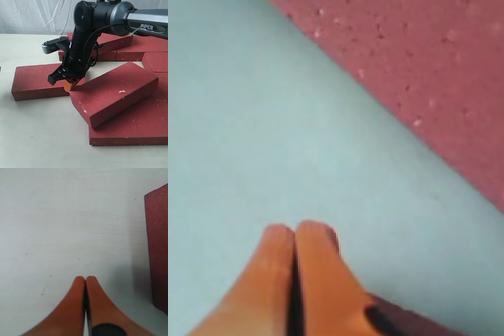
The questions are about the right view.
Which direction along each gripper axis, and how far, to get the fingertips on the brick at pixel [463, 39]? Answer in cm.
Right 4.5 centimetres, up 4.8 centimetres, forward 3.1 centimetres
